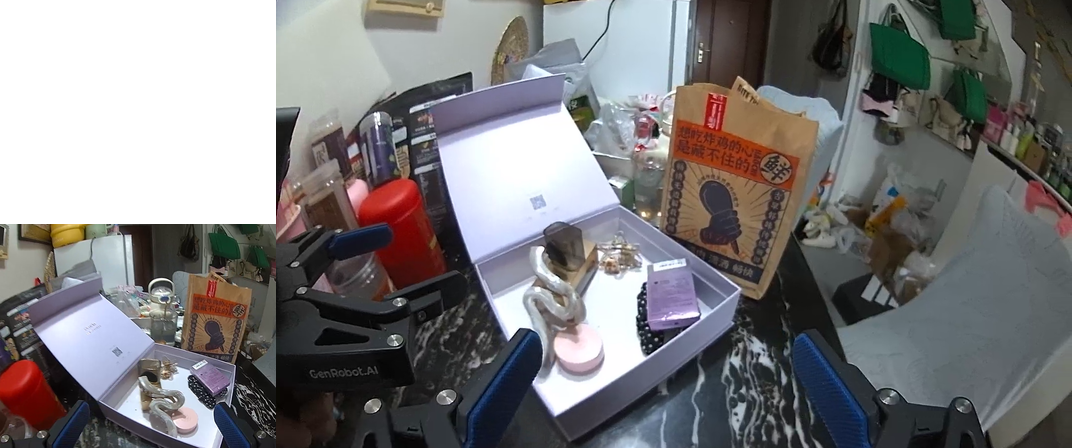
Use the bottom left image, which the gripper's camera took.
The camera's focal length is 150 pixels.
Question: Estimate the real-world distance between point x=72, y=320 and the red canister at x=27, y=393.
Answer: 199 mm

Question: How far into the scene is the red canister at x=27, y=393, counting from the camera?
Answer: 178 mm

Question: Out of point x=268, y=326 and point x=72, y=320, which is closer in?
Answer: point x=72, y=320

